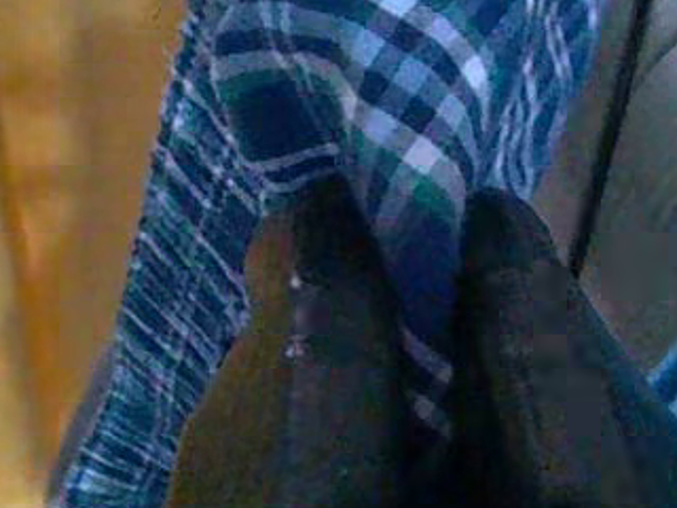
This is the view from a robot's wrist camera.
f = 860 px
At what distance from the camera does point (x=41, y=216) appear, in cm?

33.5 centimeters

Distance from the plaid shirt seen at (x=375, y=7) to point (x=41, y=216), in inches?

11.1 inches

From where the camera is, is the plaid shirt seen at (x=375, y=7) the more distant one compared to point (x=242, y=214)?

no

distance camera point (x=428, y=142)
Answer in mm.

75 millimeters

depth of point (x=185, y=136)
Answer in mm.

133 millimeters

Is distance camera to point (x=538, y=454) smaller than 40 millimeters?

no

